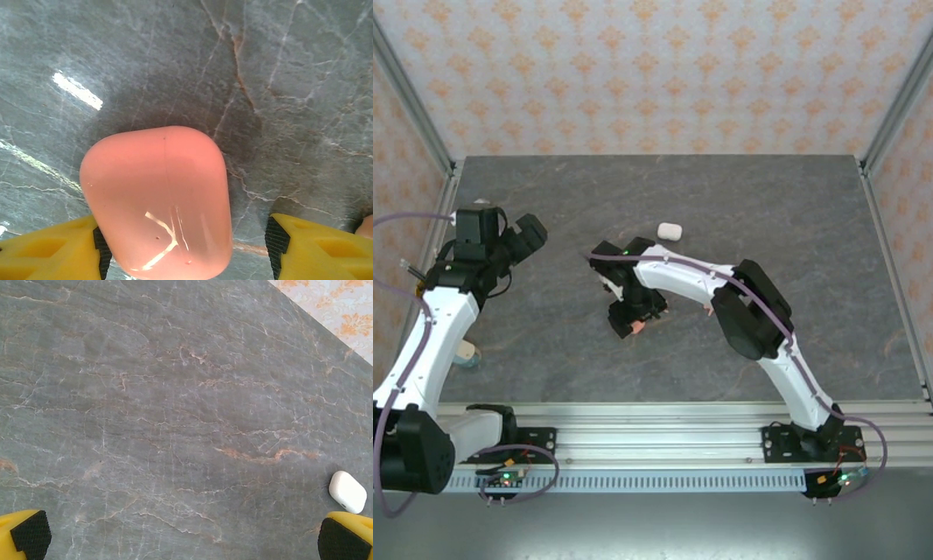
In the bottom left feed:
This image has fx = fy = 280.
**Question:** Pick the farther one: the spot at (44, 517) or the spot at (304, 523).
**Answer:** the spot at (304, 523)

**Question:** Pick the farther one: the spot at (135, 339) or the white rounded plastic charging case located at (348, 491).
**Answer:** the white rounded plastic charging case located at (348, 491)

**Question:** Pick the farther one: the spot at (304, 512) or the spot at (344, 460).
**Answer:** the spot at (344, 460)

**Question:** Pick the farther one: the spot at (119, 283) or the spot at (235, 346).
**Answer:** the spot at (235, 346)

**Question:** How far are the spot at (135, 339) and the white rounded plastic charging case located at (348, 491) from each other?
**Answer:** approximately 35.1 centimetres

